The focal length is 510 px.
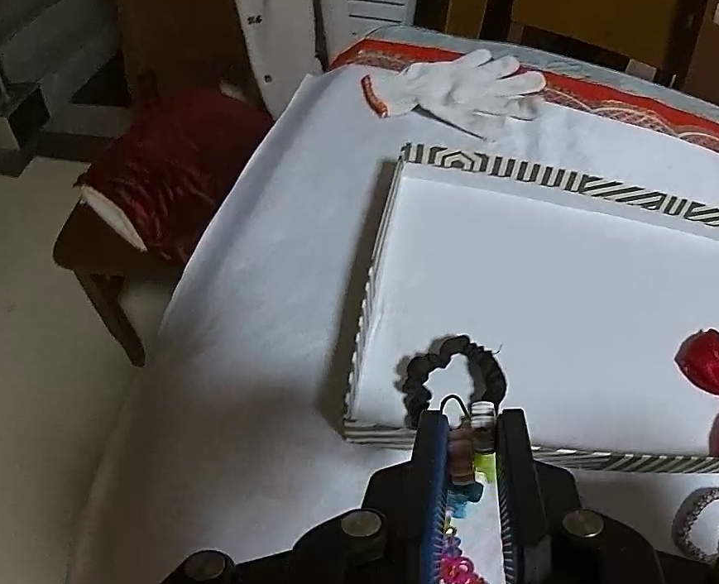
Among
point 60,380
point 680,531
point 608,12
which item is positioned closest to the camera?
point 680,531

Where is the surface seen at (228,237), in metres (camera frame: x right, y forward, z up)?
(-0.101, 0.379, 0.041)

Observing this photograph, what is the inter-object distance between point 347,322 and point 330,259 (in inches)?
2.11

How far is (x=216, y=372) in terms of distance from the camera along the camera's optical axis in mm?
309

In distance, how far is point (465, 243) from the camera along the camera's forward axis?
36.6cm

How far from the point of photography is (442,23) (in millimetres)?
1068

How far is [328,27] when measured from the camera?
89.3 cm

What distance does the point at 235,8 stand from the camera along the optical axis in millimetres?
863

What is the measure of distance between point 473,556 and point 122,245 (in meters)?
0.784

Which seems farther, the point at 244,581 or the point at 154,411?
the point at 154,411

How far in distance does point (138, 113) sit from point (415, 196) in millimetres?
878

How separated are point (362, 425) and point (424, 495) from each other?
0.553 feet

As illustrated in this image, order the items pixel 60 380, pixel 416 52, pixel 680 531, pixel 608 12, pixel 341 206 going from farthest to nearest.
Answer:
1. pixel 60 380
2. pixel 608 12
3. pixel 416 52
4. pixel 341 206
5. pixel 680 531

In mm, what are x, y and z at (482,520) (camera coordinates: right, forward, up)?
(63, 254, -126)

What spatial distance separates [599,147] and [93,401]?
3.806 ft

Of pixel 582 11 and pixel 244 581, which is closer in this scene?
pixel 244 581

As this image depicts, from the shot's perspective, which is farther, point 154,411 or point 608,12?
point 608,12

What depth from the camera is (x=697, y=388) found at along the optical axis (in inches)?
11.55

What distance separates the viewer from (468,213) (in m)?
0.384

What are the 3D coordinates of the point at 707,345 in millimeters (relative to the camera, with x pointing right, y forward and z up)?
(244, 298, -39)

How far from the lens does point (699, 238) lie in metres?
0.374

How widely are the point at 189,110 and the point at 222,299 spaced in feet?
2.686

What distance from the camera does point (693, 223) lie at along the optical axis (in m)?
0.366
